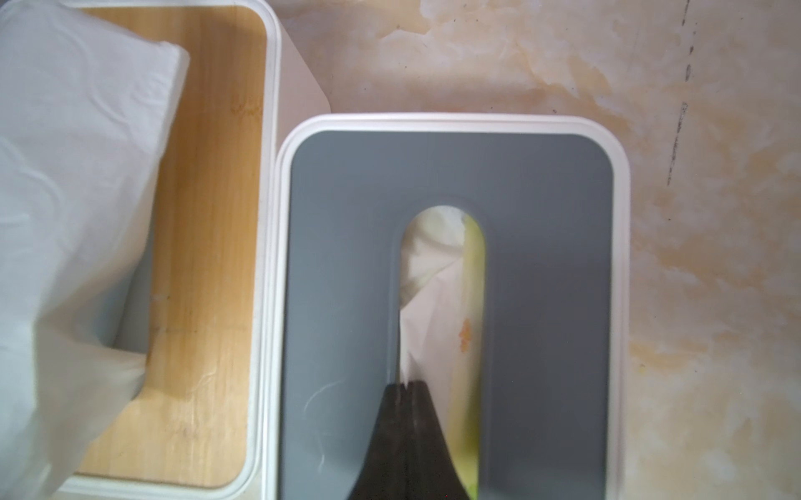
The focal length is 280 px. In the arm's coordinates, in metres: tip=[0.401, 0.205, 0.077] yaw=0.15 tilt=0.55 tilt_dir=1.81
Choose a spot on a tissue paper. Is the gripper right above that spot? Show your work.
Tissue paper: pixel (90, 84)
Going straight down, the gripper lands at: (404, 405)
Error right in the image ~ -0.079 m
Error up in the image ~ 0.087 m
Image right, in the arm's axes = (cos(yaw), sin(yaw)) = (cos(0.15), sin(0.15)) = (0.989, 0.149)
Image up, in the arm's axes = (-sin(yaw), cos(yaw)) = (-0.149, 0.989)
Move = error right * image right + error up * image up = -0.079 * (0.989, 0.149) + 0.087 * (-0.149, 0.989) = (-0.091, 0.074) m
Goal = tip + move = (0.401, 0.205) + (-0.091, 0.074) = (0.310, 0.279) m
Distance to move = sqrt((-0.091)**2 + 0.074**2) = 0.117 m
Lined up (within 0.02 m)? 0.117 >= 0.02, so no
